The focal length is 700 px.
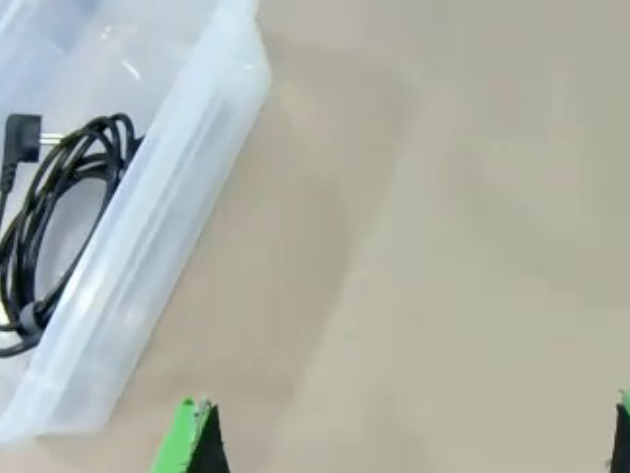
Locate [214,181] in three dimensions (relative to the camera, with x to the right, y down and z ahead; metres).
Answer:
(-0.068, -0.037, 0.468)

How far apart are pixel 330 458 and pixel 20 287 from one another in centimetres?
24.5

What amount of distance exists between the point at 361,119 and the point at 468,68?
0.083 meters

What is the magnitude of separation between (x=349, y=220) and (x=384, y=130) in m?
0.068

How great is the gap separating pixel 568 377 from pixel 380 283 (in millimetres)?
128

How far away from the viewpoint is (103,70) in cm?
55.1

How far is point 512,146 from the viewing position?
442mm

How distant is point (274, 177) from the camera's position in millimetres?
483

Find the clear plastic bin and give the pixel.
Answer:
[200,72]

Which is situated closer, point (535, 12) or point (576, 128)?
point (576, 128)

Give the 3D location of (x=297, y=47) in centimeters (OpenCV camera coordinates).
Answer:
(-1.5, -14.2, 51.8)

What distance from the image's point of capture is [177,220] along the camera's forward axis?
434mm

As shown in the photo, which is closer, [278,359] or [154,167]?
[154,167]

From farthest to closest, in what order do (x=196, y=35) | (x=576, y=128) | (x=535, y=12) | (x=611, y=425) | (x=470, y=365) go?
1. (x=196, y=35)
2. (x=535, y=12)
3. (x=576, y=128)
4. (x=470, y=365)
5. (x=611, y=425)

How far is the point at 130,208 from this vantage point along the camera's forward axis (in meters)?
0.374

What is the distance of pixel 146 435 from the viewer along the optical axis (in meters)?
0.444

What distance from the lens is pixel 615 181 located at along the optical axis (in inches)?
16.33

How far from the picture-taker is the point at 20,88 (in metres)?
0.511
